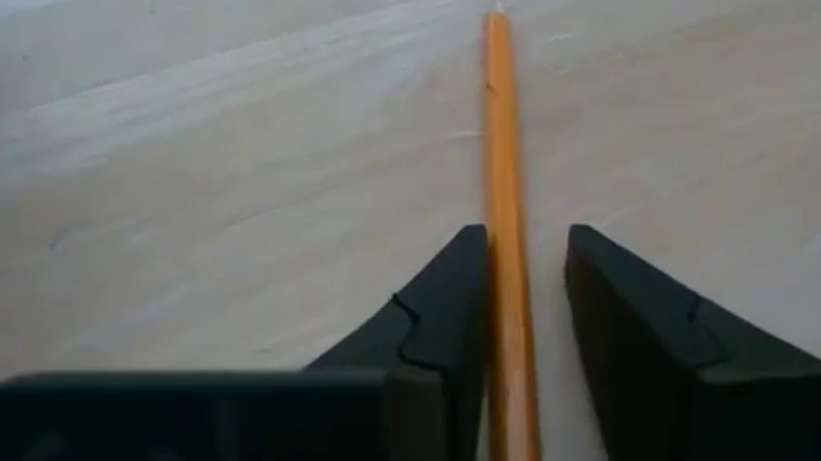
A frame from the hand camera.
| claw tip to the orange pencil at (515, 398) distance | 0.030 meters |
